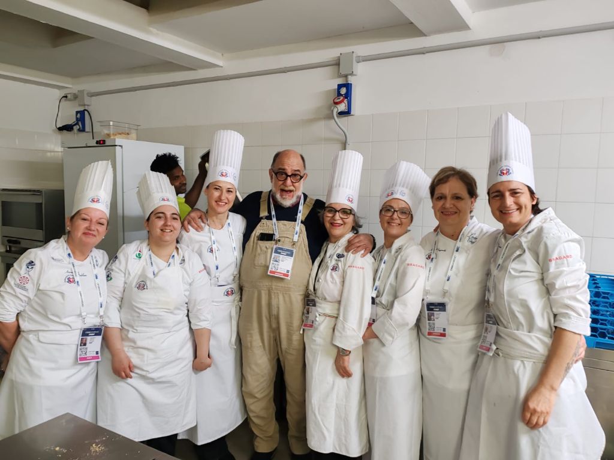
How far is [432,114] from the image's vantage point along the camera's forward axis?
2.71 meters

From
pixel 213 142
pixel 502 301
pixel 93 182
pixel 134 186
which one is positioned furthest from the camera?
pixel 134 186

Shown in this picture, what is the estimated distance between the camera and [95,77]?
4.21 m

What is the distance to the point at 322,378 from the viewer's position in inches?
79.9

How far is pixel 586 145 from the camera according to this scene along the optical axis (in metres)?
2.36

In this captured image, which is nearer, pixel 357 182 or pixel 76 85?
pixel 357 182

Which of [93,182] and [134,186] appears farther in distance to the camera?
[134,186]

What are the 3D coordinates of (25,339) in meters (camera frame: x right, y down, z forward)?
(-1.19, 0.46, 1.82)

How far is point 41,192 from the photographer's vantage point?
3.65 meters

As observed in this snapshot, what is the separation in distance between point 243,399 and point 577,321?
169 centimetres

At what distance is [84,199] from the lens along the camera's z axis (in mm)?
1926

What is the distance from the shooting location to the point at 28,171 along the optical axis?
4309 mm

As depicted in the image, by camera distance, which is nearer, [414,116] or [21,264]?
[21,264]

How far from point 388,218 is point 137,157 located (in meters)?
2.11

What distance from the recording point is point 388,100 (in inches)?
113

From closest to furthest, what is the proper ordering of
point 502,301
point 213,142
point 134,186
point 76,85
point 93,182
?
point 502,301, point 93,182, point 213,142, point 134,186, point 76,85

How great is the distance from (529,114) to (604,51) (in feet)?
1.48

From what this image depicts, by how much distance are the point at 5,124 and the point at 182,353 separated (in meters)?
3.44

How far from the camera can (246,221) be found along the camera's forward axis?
2396 mm

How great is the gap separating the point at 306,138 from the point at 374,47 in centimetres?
77

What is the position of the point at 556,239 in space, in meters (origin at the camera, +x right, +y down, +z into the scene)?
(0.89, 0.03, 1.53)

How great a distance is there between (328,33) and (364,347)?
6.97ft

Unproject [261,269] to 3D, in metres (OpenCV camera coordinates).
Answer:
(-0.23, 0.20, 2.18)
